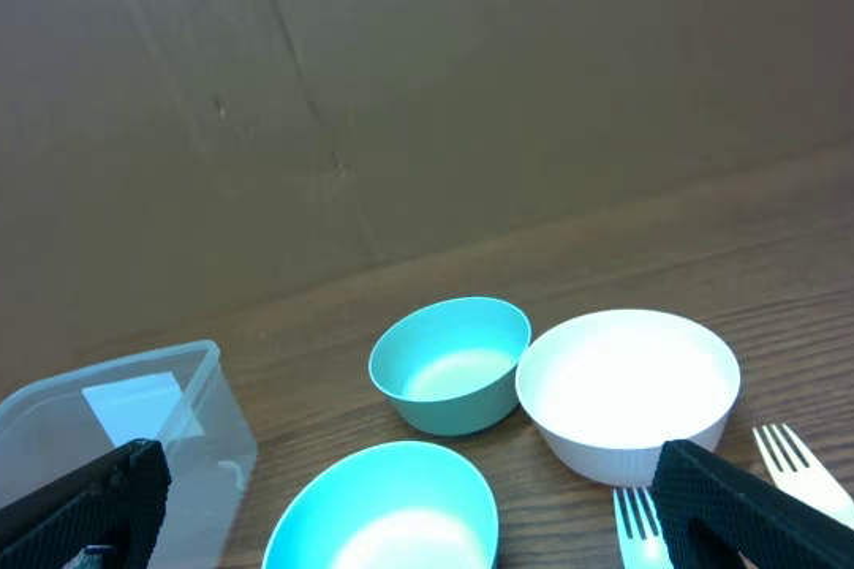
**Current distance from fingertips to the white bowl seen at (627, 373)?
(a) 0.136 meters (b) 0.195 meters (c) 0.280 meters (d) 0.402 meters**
c

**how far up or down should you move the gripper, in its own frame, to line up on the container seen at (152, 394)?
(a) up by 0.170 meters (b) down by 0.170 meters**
b

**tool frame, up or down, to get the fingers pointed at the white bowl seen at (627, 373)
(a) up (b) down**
b

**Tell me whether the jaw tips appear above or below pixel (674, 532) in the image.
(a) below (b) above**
b

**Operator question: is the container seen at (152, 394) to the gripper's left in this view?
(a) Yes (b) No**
a

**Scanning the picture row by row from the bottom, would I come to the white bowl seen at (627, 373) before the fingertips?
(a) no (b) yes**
a

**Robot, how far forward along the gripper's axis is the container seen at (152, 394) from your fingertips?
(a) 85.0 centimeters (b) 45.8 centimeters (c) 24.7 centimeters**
c

